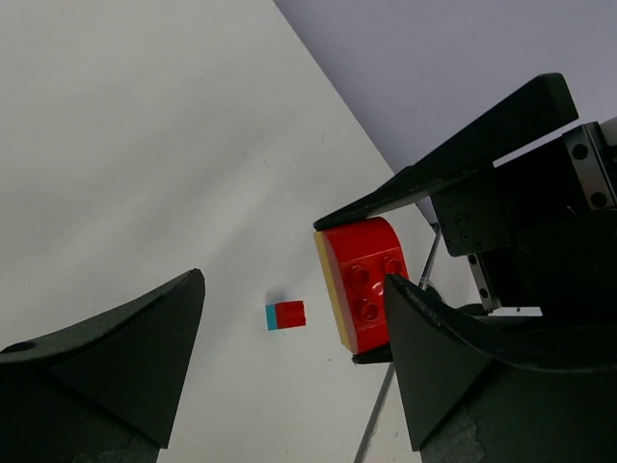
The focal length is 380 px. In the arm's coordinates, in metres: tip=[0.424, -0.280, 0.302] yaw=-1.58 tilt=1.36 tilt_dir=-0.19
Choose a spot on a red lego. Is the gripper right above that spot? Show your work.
Red lego: pixel (361, 251)
Spot straight below the gripper: (105, 346)
Gap right in the picture ≈ 0.034 m
Gap up in the picture ≈ 0.019 m
Picture right, in the arm's axes = (cos(yaw), sin(yaw)) = (cos(-1.58), sin(-1.58)) = (-0.009, -1.000)
Picture up, in the arm's axes = (-sin(yaw), cos(yaw)) = (1.000, -0.009)
Move = gap right × picture right + gap up × picture up = 0.034 × (-0.009, -1.000) + 0.019 × (1.000, -0.009) = (0.019, -0.034) m
New position = tip + move = (0.424, -0.280) + (0.019, -0.034) = (0.443, -0.314) m
Length of the move = √(0.019² + (-0.034)²) = 0.039 m
Lined up (within 0.02 m)? 0.039 ≥ 0.02, so no
